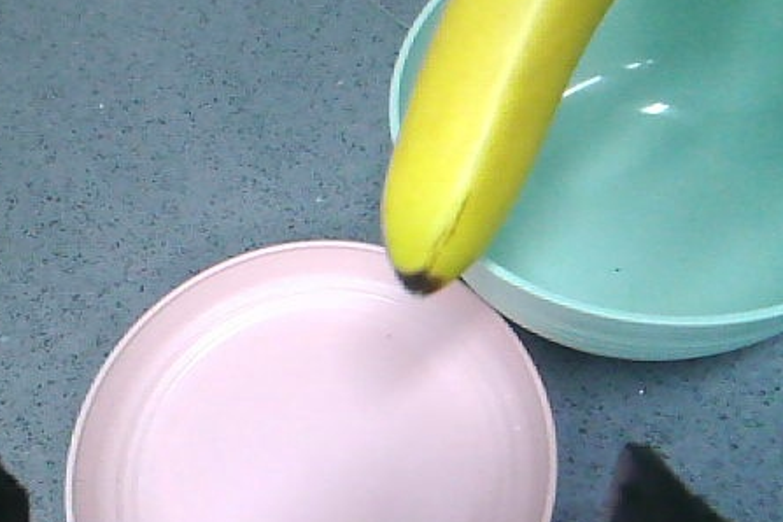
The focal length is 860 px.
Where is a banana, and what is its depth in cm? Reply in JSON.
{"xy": [522, 18], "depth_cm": 22.1}
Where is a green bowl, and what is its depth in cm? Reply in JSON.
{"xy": [710, 195], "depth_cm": 38.6}
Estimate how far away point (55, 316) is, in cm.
42.1
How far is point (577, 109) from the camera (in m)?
0.407
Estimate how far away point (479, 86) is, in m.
0.224
